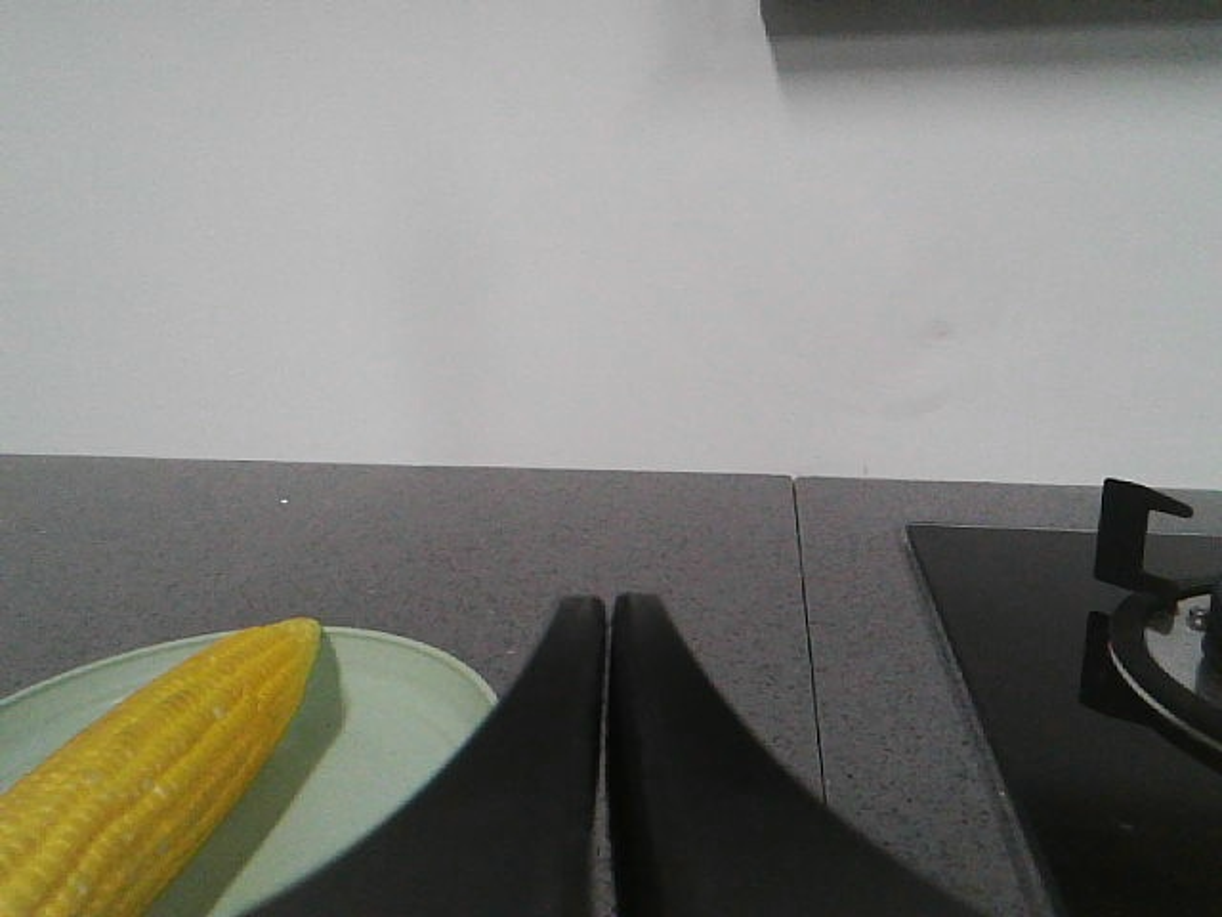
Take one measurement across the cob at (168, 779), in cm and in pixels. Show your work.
Actual span ≈ 4.6 cm
Opposite edges: (113, 709), (209, 832)
Apparent span = √((209 - 113)² + (832 - 709)²) = 156 px
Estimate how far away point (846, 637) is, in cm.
43.6
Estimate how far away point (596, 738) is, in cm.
8.8
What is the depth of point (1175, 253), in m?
0.589
